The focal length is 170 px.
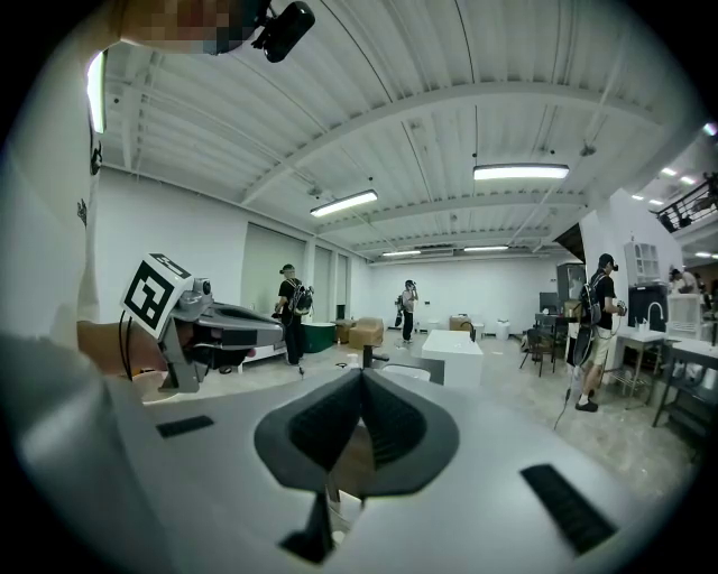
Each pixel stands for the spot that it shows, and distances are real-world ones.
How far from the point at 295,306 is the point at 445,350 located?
2405mm

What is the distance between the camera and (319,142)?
1517mm

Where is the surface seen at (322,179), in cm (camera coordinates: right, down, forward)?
(-59.9, -167.2, 234.7)

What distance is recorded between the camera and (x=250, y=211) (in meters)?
2.939

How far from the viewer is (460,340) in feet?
8.135

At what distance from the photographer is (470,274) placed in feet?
16.238

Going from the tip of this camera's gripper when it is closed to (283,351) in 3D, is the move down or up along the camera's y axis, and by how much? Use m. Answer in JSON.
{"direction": "down", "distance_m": 1.201}

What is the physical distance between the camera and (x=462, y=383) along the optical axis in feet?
5.966

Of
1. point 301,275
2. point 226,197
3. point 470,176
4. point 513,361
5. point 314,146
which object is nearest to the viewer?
point 314,146

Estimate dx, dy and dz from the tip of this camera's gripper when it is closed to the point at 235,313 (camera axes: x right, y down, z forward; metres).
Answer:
(-0.158, -0.019, 0.085)

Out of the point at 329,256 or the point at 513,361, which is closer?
the point at 513,361

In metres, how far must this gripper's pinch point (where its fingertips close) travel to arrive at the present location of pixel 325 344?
4.216

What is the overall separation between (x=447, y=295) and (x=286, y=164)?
5501 millimetres

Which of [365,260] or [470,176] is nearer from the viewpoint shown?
[470,176]

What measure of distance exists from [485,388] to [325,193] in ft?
11.896

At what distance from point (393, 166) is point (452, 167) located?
831 millimetres

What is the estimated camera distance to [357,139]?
1596 mm

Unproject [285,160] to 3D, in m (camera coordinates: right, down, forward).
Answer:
(-0.980, -1.643, 1.795)

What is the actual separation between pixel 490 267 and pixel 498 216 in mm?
2213

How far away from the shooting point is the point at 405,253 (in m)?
5.229

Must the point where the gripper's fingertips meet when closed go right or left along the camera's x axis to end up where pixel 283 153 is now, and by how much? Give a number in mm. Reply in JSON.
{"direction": "left", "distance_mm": 1002}

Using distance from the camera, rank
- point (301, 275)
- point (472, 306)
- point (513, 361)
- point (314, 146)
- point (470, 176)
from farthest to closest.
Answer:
1. point (472, 306)
2. point (301, 275)
3. point (513, 361)
4. point (470, 176)
5. point (314, 146)

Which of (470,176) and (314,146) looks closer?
(314,146)

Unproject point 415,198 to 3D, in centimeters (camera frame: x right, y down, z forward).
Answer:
(99.7, -162.1, 282.6)

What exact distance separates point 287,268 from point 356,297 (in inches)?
116.22

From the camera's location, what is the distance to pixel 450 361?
6.293 feet

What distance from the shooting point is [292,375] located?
2455mm
